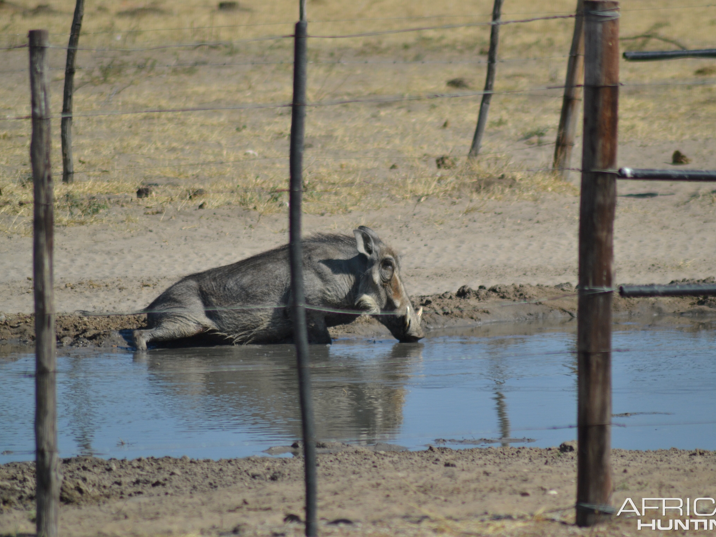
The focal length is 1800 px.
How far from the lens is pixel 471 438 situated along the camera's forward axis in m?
11.0

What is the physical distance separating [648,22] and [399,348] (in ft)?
198

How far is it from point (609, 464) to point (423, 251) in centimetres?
1661

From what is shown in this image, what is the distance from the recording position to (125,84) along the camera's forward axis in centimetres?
5200

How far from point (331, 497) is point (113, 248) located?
617 inches

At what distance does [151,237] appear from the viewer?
2434cm

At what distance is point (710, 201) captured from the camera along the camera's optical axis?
90.8 ft

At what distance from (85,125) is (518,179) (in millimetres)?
14438

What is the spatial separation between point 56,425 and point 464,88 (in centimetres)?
4312

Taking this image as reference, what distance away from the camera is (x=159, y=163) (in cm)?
3259

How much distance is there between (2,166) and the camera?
3184 centimetres

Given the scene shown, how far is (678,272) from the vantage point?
70.2ft

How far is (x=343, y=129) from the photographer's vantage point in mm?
40911

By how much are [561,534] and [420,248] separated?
17091mm

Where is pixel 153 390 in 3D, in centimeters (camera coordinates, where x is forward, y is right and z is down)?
(1362, -155, 92)

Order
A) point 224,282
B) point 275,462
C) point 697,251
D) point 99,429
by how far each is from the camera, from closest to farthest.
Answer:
point 275,462 → point 99,429 → point 224,282 → point 697,251

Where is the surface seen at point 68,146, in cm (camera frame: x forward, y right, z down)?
(3025, -487, -204)

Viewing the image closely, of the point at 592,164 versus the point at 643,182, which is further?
the point at 643,182

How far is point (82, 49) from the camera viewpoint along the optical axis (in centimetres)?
896

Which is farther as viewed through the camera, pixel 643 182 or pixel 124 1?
pixel 124 1

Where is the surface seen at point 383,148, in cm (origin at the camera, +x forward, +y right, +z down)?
(3681, 53, -246)

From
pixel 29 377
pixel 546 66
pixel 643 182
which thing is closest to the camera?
pixel 29 377

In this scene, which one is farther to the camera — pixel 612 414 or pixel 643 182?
pixel 643 182
